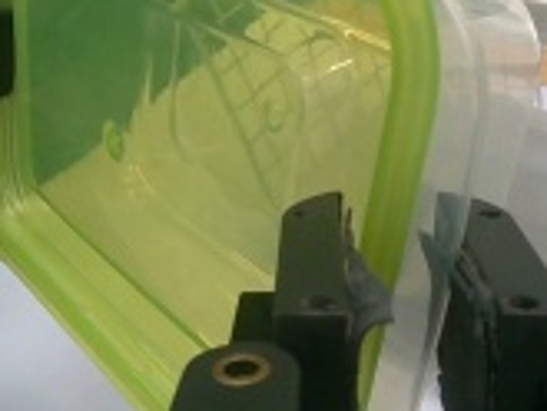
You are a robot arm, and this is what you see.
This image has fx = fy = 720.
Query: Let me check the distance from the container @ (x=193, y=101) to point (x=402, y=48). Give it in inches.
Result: 3.7 in
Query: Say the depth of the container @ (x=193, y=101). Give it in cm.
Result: About 17.6 cm from the camera.
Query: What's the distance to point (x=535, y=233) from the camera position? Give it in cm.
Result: 38.4 cm from the camera.
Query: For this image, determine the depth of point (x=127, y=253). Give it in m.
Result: I'd estimate 0.202 m.
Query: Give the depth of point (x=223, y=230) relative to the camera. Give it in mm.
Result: Its depth is about 179 mm.
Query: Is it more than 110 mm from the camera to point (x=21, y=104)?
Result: Yep.
